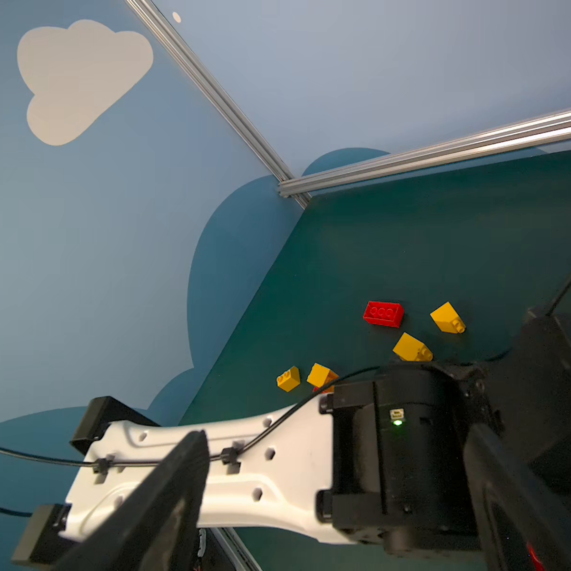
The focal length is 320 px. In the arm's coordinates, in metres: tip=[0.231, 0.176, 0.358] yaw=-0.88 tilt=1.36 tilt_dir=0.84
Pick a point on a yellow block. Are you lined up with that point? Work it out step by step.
Yellow block: at (409, 348)
Spot straight below the gripper: (430, 509)
Gap right in the picture ~ -0.063 m
Gap up in the picture ~ 0.233 m
Picture right, in the arm's axes = (cos(yaw), sin(yaw)) = (cos(-0.88), sin(-0.88)) = (0.637, -0.771)
Picture up, in the arm's axes = (-sin(yaw), cos(yaw)) = (0.771, 0.637)
Move = gap right * picture right + gap up * picture up = -0.063 * (0.637, -0.771) + 0.233 * (0.771, 0.637) = (0.140, 0.197) m
Target = tip + move = (0.231, 0.176) + (0.140, 0.197) = (0.371, 0.373) m
Distance to move = sqrt(0.140**2 + 0.197**2) = 0.242 m
Lined up (within 0.02 m)? 0.242 >= 0.02, so no
